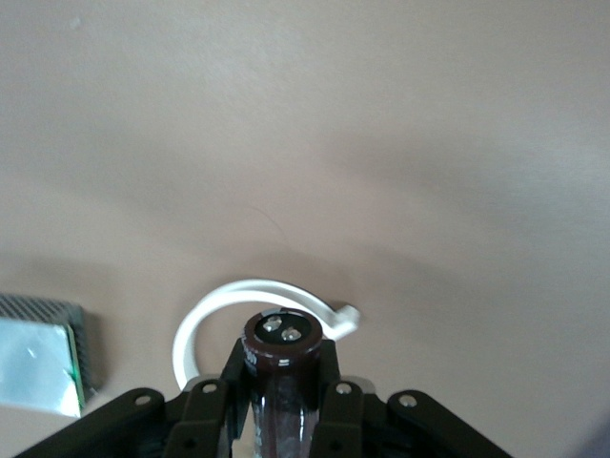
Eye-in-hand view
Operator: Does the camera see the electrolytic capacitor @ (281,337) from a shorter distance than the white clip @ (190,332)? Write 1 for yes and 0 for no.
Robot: 1
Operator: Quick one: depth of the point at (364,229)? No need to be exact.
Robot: ~30 centimeters.
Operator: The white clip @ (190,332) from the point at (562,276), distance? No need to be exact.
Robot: ~31 centimeters.
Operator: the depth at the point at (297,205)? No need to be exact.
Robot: ~30 centimeters.
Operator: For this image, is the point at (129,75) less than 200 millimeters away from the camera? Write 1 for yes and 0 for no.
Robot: 0
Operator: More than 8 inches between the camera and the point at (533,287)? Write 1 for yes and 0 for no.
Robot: 1
